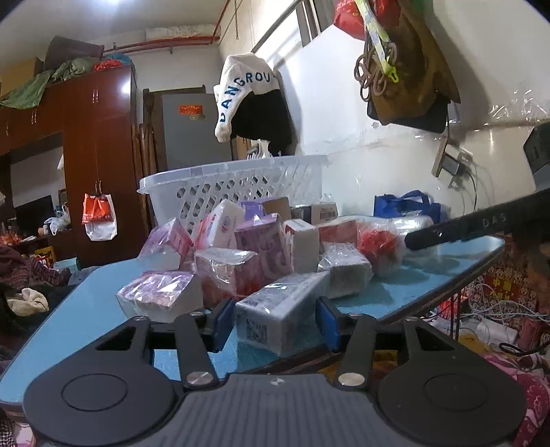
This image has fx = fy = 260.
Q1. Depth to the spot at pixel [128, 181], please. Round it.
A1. 84 inches, roughly.

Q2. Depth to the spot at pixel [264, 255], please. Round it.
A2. 8 inches, roughly.

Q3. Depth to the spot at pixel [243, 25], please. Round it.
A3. 69 inches, roughly.

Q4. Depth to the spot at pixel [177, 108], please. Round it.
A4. 97 inches, roughly.

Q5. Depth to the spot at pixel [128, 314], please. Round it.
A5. 7 inches, roughly.

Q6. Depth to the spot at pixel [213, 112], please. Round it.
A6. 104 inches, roughly.

